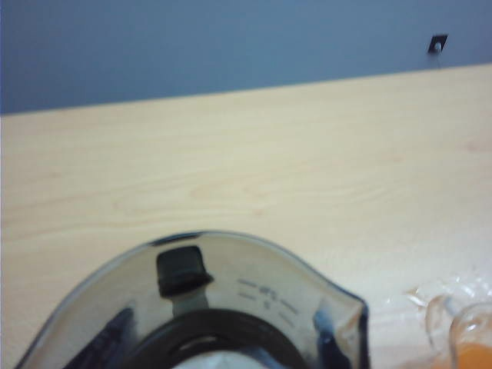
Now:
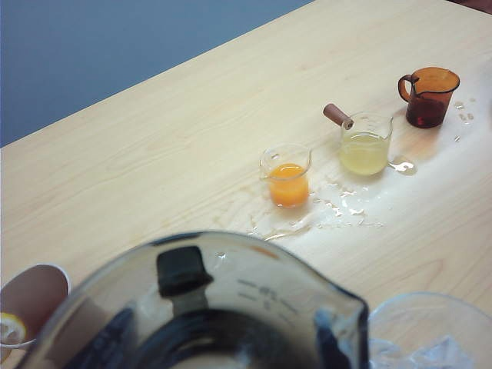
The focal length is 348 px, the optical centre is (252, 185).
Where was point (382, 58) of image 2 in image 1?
out of view
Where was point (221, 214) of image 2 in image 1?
out of view
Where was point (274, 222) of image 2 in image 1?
out of view
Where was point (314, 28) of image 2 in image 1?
[484, 99]
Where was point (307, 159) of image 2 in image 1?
out of view
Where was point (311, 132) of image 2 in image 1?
out of view
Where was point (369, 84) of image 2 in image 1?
out of view
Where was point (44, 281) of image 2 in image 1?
out of view
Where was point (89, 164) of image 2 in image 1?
[90, 187]
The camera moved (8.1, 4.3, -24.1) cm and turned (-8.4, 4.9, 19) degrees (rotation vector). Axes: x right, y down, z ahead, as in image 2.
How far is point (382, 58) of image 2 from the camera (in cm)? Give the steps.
Match in image 1: out of view, so can't triangulate
Estimated depth ≈ 61.0 cm
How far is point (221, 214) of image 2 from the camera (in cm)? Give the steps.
Match in image 1: out of view, so can't triangulate
Estimated depth ≈ 44.8 cm
